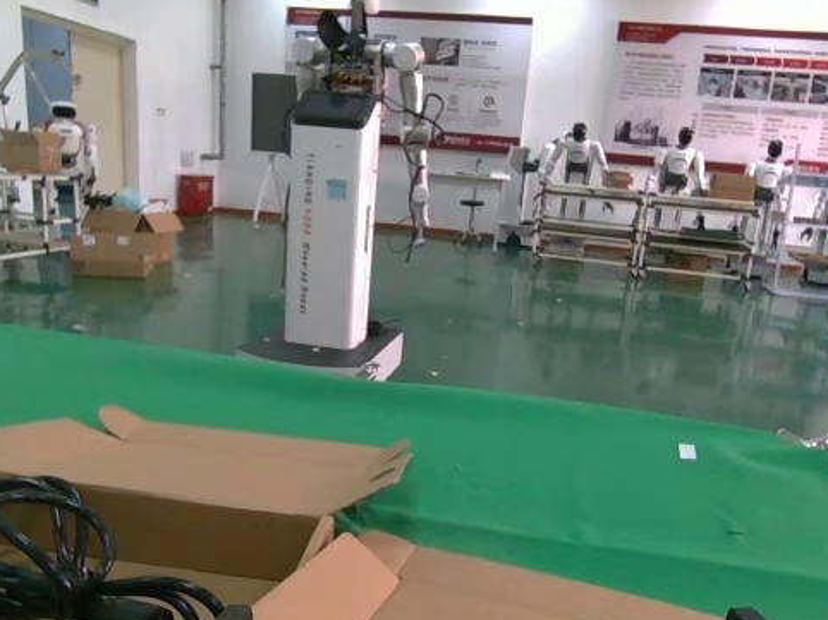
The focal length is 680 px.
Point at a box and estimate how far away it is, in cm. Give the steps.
Position in the image: (730, 186)
Endpoints: (712, 184), (755, 189)
Apparent span = sqrt((755 - 712)^2 + (189 - 184)^2) = 43 px
Actual span: about 35.1 cm
Distance = focal length * actual span / apparent span = 680 * 35.1 / 43 = 555.1 cm
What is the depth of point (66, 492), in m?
0.43
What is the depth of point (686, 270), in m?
5.99
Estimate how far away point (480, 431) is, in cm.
71.6
